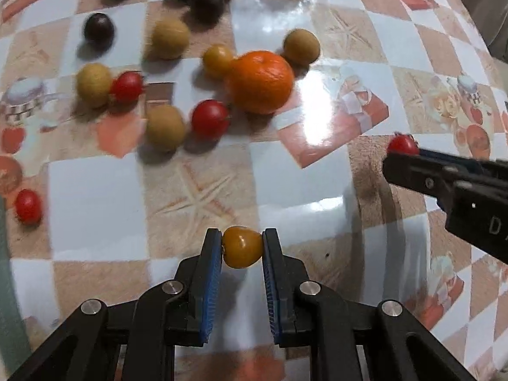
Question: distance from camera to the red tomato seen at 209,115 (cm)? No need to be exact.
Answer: 14 centimetres

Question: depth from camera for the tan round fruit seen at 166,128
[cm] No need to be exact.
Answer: 14 centimetres

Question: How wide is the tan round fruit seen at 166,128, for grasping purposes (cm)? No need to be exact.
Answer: 2 centimetres

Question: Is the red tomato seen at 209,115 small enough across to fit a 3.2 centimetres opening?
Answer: yes

